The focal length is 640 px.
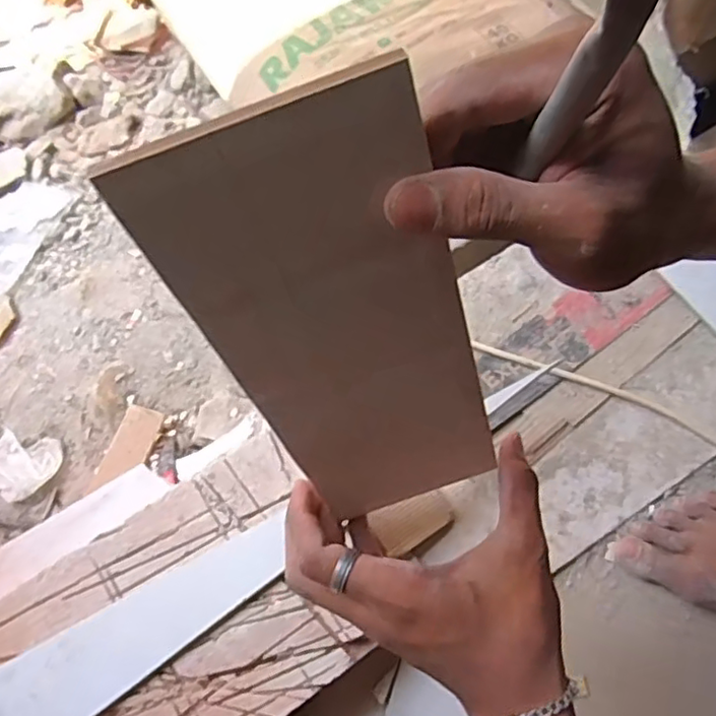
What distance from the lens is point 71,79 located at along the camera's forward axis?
42.42 inches

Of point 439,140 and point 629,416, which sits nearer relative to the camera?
point 439,140

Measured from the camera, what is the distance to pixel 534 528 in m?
0.316

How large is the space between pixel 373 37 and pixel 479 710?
68.0 centimetres

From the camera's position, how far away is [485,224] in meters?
0.205

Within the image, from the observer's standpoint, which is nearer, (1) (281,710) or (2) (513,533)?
(2) (513,533)

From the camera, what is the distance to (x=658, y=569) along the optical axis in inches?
22.06

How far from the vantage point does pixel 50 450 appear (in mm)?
763

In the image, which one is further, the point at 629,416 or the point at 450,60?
the point at 450,60

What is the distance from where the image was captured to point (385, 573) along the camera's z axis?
305mm

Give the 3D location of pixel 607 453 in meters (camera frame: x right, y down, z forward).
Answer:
(0.243, 0.093, 0.612)

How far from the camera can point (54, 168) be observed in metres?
1.017

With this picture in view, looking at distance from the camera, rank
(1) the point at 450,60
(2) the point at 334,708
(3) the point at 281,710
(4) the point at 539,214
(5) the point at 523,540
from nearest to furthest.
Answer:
(4) the point at 539,214 → (5) the point at 523,540 → (3) the point at 281,710 → (2) the point at 334,708 → (1) the point at 450,60

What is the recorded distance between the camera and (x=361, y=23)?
28.90 inches

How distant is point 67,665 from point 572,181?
48.8 centimetres

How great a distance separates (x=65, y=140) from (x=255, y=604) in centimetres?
86.3

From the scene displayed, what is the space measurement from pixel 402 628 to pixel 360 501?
0.078 m

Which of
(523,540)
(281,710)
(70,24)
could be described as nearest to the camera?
(523,540)

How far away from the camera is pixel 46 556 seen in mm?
587

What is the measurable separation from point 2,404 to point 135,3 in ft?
2.582

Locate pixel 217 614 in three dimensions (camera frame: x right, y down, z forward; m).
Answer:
(-0.107, 0.198, 0.495)

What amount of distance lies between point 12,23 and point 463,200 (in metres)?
1.361

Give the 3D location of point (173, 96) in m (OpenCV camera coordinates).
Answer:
(-0.295, -0.419, 1.033)
